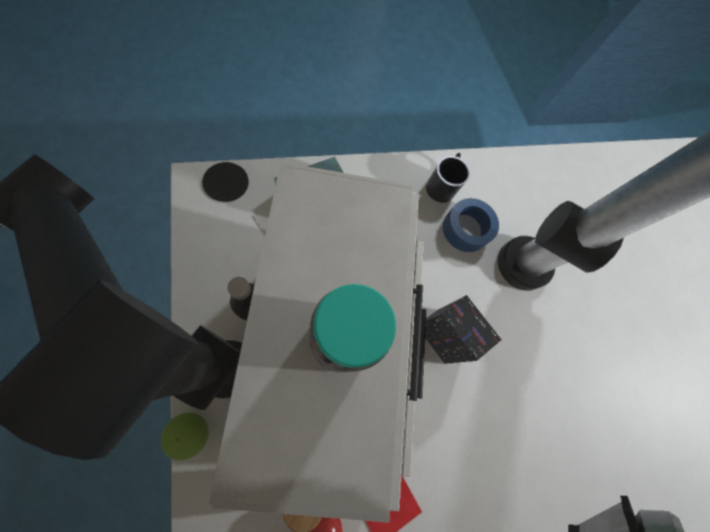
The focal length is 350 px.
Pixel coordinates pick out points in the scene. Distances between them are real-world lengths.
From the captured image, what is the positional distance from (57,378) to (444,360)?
0.65 metres

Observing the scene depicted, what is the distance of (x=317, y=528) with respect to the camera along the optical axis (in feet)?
1.84

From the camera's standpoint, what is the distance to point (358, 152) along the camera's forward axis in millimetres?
1874

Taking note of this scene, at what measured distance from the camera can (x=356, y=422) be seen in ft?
1.26

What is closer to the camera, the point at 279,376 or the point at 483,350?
the point at 279,376

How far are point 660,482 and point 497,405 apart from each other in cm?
36.8

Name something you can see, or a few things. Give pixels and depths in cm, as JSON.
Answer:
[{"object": "box", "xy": [460, 333], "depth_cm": 60.5}, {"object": "jar", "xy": [352, 328], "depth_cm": 29.1}, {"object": "mug", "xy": [450, 174], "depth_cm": 85.3}]

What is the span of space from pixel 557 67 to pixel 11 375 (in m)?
2.88

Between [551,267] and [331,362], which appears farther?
[551,267]

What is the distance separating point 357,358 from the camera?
28.5 cm

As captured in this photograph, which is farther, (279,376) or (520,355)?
(520,355)

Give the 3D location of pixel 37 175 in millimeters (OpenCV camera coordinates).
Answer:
(-380, -108, 421)

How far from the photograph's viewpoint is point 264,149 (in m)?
1.80

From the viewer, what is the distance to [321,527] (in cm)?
56.3

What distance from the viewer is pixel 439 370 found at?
28.71 inches

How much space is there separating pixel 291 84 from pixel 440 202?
149.8 centimetres

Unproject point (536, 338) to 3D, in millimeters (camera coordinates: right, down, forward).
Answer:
(401, 161, 778)

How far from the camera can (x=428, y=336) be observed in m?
0.72
